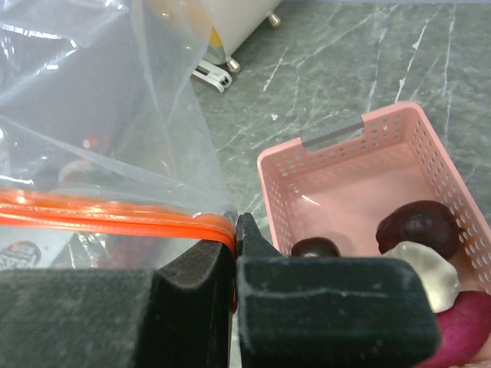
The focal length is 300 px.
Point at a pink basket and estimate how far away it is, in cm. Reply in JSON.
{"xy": [333, 192], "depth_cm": 43.5}
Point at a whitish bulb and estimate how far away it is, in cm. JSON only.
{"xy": [437, 274], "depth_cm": 29.8}
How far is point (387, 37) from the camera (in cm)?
50.5
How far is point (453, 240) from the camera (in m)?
0.307
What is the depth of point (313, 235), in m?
0.422
